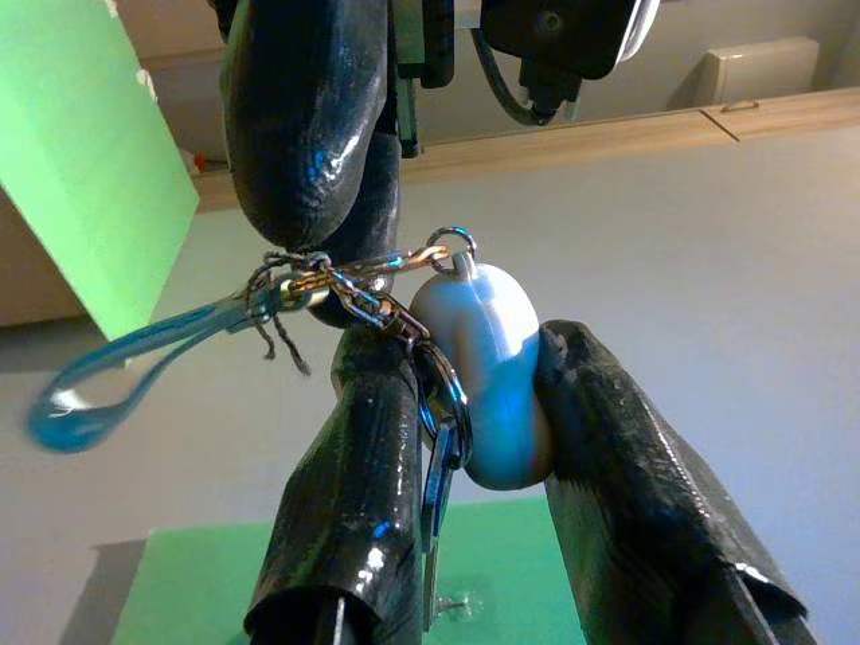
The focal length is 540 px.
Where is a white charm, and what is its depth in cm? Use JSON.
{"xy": [488, 368], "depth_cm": 8.3}
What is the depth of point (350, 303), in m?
0.089
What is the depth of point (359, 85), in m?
0.076
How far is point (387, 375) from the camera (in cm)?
7.8
